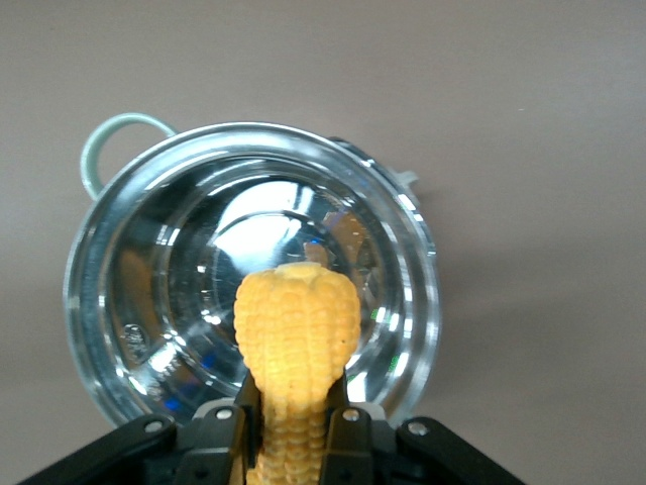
Which is further off, the corn at x=295, y=334 or the surface at x=153, y=448?
Answer:
The corn at x=295, y=334.
How far does the surface at x=206, y=92 lie from the point of view of this shot? Answer in inches.
Answer:
14.6 inches.
depth of the surface at x=68, y=250
Answer in inches.
Answer:
15.3 inches.
Which is nearer to us in this shot, the surface at x=417, y=338 or the surface at x=524, y=285?
Answer:
The surface at x=417, y=338.
Compute the depth of the surface at x=270, y=87 in camera coordinates. Answer in inches.
Answer:
14.5 inches.
is the camera less than 7 inches away from the surface at x=594, y=62
Write 1 for yes and 0 for no.
Answer:
0
How much distance lies between the surface at x=206, y=92 and the corn at x=295, y=334, point to point? Answer in inches.
Answer:
12.3 inches.
If you stretched a string from the surface at x=594, y=62 straight to the surface at x=68, y=250, how long would it be? Answer in inches.
Answer:
20.9 inches.
